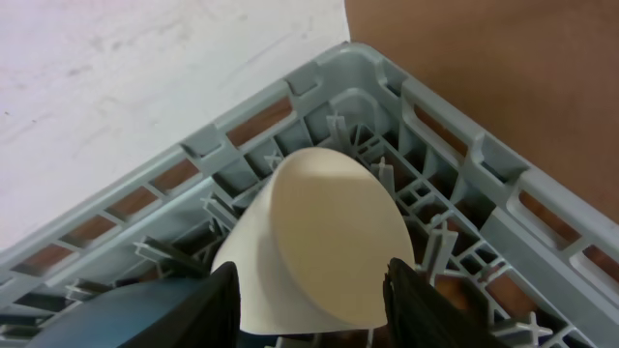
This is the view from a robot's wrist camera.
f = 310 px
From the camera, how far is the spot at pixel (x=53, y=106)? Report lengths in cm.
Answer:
29.4
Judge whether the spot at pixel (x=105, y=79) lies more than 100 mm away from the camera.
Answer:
Yes.
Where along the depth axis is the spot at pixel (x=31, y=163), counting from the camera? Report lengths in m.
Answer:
0.318
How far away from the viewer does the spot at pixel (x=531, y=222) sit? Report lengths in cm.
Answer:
18.5
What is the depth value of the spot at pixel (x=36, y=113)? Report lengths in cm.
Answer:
29.0
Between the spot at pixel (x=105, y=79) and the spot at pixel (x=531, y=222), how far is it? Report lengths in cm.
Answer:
36.8
